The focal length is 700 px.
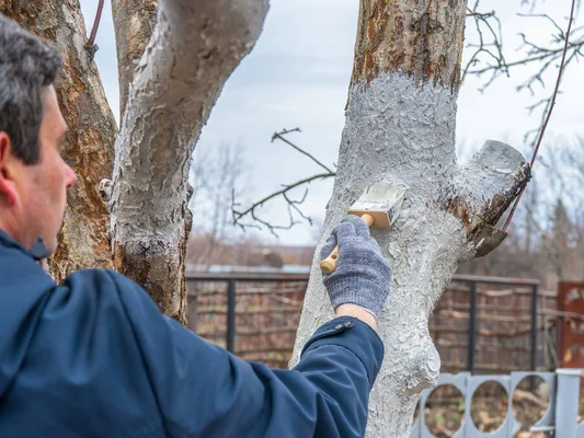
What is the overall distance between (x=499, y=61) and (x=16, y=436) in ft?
8.63

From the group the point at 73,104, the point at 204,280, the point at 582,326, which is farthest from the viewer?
the point at 582,326

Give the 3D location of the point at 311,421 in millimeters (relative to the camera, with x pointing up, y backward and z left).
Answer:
(-304, -1048, -30)

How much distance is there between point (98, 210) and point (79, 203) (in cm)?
6

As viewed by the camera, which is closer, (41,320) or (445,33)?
(41,320)

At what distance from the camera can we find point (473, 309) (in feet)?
23.1

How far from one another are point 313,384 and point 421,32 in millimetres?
957

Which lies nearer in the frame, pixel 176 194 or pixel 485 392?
pixel 176 194

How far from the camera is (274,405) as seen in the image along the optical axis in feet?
3.33

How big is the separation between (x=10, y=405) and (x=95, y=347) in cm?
12

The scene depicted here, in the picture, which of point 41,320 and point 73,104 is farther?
point 73,104

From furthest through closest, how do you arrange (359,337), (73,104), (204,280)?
(204,280)
(73,104)
(359,337)

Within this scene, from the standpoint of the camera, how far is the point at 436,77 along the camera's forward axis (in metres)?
1.70

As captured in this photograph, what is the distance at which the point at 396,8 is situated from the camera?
66.6 inches

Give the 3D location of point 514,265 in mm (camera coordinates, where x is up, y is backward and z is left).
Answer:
(-772, -11525, -3689)

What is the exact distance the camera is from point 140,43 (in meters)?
2.20

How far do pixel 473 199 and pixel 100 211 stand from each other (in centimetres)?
118

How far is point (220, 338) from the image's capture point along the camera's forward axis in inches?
266

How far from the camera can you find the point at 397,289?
63.5 inches

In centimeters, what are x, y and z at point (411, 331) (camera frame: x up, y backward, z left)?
(-26, -160, -27)

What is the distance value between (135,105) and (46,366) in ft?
1.63

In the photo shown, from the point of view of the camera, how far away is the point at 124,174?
1.37 m

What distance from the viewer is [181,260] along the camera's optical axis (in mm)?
1840
